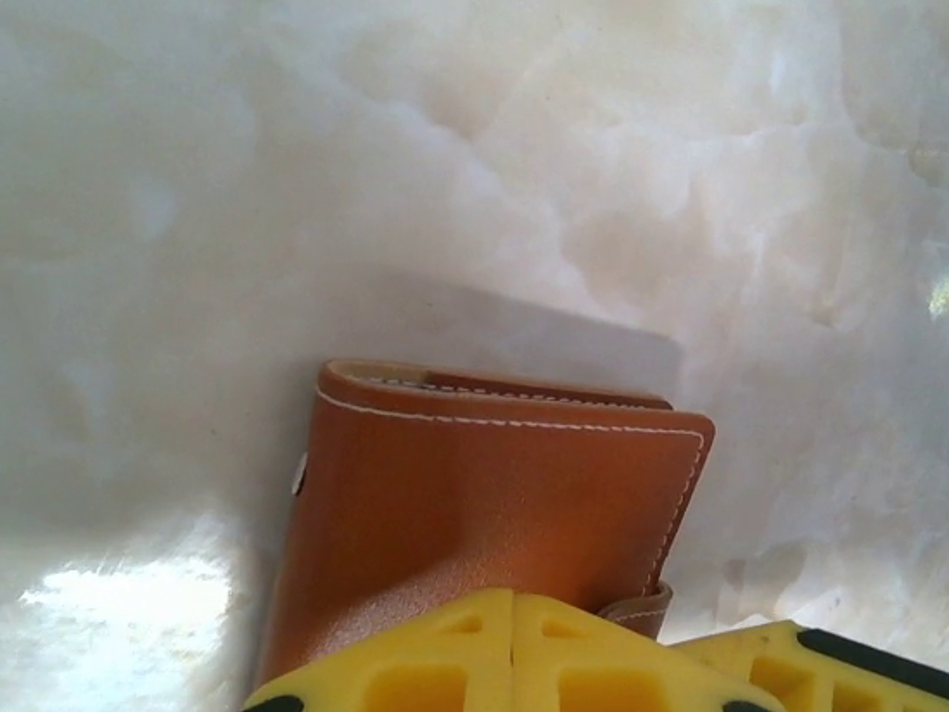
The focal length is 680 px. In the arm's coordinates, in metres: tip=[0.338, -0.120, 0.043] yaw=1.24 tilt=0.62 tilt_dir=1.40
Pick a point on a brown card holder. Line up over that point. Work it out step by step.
Brown card holder: pixel (446, 484)
Going straight down, the gripper lands at: (456, 571)
Error right in the picture ~ -0.002 m
Error up in the picture ~ 0.016 m
Picture right, in the arm's axes = (cos(yaw), sin(yaw)) = (cos(1.24), sin(1.24)) = (0.325, 0.946)
Picture up, in the arm's axes = (-sin(yaw), cos(yaw)) = (-0.946, 0.325)
Move = error right * picture right + error up * picture up = -0.002 * (0.325, 0.946) + 0.016 * (-0.946, 0.325) = (-0.016, 0.003) m
New position = tip + move = (0.338, -0.120) + (-0.016, 0.003) = (0.322, -0.117) m
Length of the move = sqrt((-0.016)**2 + 0.003**2) = 0.016 m
Already lined up (within 0.02 m)? 0.016 < 0.02, so yes
